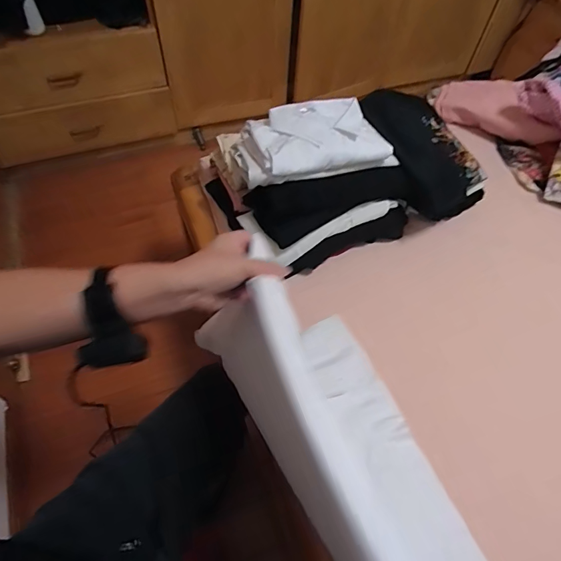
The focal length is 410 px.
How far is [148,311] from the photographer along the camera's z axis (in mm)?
437

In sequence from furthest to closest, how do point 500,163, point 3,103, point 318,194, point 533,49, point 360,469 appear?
point 533,49, point 3,103, point 500,163, point 318,194, point 360,469

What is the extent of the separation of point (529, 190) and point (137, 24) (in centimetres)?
128.5

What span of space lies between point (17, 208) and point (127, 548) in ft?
4.446

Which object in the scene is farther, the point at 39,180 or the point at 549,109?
the point at 39,180

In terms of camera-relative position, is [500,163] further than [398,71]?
No

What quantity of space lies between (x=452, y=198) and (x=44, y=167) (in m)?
1.425

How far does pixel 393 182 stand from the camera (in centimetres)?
80.2

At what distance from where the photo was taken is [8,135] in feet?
4.512

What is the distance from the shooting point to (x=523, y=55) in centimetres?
180.3

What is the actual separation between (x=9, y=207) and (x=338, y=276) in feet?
4.153

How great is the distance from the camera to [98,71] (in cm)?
134.7

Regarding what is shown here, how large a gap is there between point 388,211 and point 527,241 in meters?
0.363

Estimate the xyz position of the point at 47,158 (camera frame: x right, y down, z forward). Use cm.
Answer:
(-86.0, -45.1, 150.5)

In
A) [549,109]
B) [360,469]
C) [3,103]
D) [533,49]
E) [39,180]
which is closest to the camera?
[360,469]

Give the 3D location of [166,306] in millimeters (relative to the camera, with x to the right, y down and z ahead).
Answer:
(-123, 28, 440)

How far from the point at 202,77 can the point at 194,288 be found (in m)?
1.386

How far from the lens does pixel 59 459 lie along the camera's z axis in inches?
38.85

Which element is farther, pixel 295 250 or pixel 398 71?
pixel 398 71

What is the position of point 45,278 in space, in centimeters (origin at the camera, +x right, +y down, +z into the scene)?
(-24.2, -0.2, 42.0)

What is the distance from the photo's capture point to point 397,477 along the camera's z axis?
612mm

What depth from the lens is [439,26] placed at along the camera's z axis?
181.1 centimetres

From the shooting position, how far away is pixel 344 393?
67.4cm
